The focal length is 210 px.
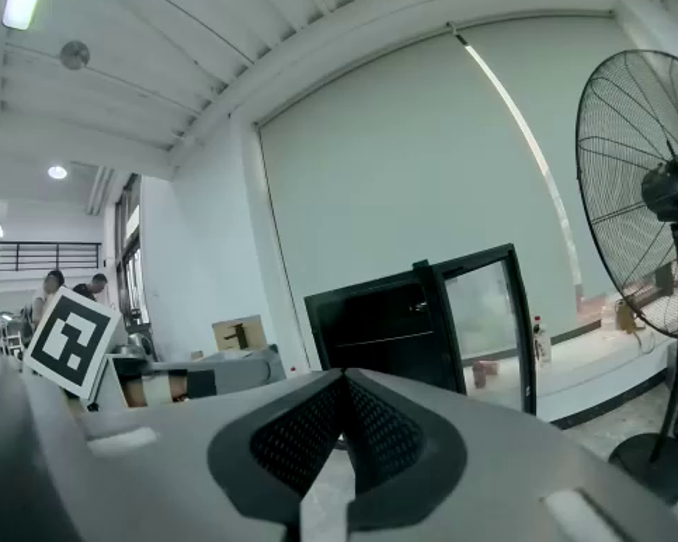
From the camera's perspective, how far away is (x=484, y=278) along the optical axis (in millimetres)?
494

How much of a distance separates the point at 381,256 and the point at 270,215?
86.2 cm

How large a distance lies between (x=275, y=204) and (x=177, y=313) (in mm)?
1608

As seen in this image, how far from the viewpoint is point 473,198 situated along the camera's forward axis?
897 millimetres

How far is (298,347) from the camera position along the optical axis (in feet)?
4.430

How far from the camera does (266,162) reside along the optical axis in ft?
4.915

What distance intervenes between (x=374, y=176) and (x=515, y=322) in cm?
97.8

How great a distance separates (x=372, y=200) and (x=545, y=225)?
905 mm

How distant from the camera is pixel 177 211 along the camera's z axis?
6.092 feet

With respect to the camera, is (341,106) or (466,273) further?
(341,106)

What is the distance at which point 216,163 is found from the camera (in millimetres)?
1518

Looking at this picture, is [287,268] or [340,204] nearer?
[340,204]

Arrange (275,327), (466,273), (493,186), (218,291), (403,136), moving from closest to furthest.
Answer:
(466,273) → (493,186) → (403,136) → (275,327) → (218,291)

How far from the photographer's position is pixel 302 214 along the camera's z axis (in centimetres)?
135.2

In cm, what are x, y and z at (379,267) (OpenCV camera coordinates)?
(22.1, -1.9, 113.4)

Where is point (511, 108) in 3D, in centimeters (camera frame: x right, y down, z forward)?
(90.1, -86.1, 74.8)

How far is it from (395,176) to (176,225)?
6.992ft

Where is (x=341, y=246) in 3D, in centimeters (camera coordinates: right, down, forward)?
(1.6, -14.4, 123.1)

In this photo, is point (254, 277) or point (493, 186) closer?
point (493, 186)

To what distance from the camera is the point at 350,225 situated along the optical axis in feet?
3.941

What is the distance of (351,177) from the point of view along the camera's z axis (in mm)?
1181

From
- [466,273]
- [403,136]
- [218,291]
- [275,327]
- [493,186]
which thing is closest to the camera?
[466,273]

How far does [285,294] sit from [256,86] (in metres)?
1.585
